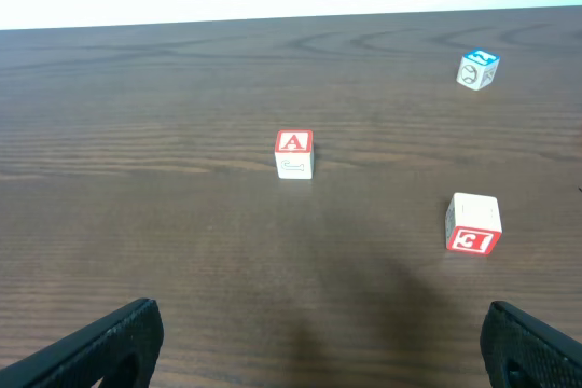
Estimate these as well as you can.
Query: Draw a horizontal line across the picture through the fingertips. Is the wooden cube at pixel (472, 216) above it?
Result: Yes.
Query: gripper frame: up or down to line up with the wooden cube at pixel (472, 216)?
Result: Down.
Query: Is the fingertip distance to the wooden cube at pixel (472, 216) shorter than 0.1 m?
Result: No.
